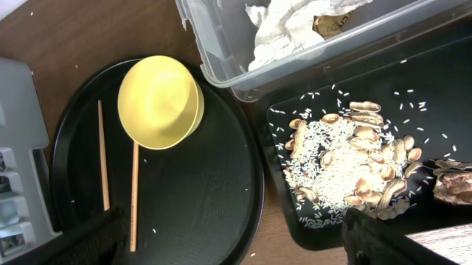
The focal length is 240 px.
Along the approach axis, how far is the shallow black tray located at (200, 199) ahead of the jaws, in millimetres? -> 198 mm
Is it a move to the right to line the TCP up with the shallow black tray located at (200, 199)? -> No
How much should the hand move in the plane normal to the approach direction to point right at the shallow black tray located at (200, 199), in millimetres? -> 48 mm left, then 157 mm down
